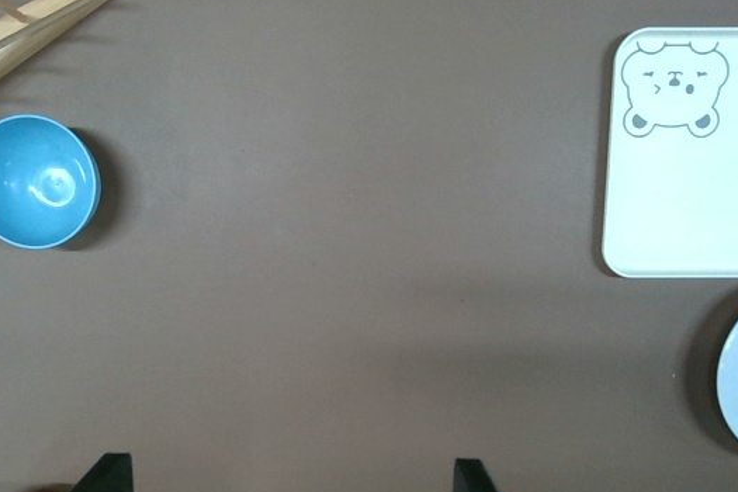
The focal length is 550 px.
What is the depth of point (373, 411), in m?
0.633
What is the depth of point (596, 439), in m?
0.638
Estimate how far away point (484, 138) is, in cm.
59.5
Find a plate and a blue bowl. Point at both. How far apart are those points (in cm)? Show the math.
Plate: pixel (690, 137), depth ≈ 59.2 cm
Blue bowl: pixel (34, 186), depth ≈ 59.0 cm
Difference across the image ≈ 72.0 cm
Depth difference = 59.2 - 59.0 = 0.2 cm
Distance = √(difference across the image² + depth difference²) = √(72.0² + 0.2²) = 72.0 cm
